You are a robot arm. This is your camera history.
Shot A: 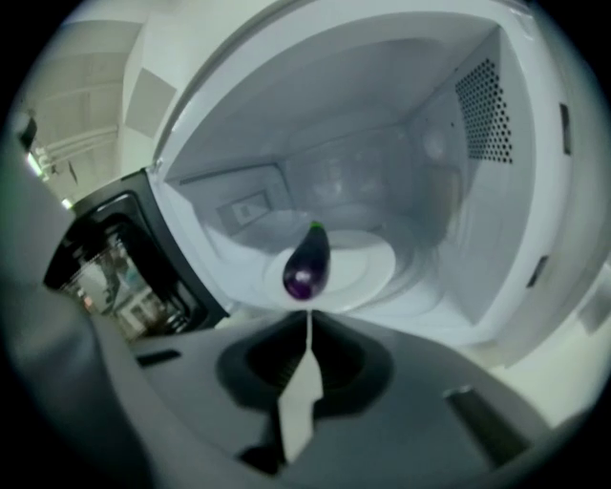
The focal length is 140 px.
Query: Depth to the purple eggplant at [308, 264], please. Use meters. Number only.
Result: 0.126
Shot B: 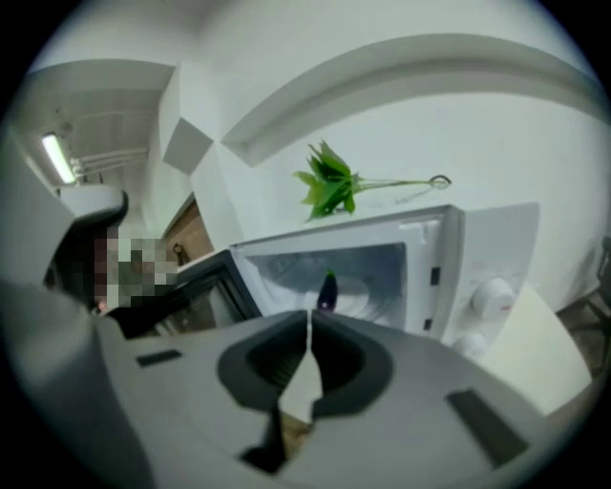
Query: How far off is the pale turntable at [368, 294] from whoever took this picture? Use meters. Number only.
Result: 0.308
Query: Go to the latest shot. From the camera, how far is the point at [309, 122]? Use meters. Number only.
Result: 0.510
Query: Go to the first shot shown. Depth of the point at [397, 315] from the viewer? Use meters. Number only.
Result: 0.101
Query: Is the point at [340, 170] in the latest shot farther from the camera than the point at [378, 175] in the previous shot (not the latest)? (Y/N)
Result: N
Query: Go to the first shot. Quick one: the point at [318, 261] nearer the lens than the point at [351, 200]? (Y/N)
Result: Y
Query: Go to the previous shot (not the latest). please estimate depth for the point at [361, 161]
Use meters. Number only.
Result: 0.243
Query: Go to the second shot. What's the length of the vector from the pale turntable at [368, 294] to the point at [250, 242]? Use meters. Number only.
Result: 0.276
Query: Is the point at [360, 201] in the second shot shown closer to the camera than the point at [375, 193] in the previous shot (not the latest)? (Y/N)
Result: N
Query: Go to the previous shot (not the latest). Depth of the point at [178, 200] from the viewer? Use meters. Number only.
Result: 0.135
